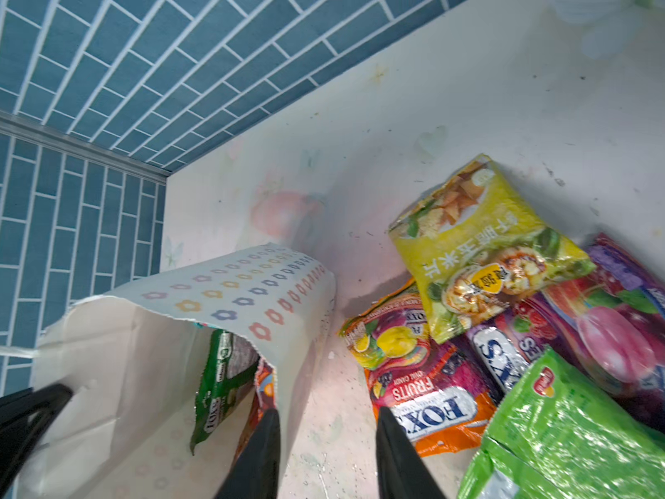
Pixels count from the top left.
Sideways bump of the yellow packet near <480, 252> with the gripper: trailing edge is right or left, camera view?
Left.
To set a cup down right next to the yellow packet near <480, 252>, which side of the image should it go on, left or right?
Right.
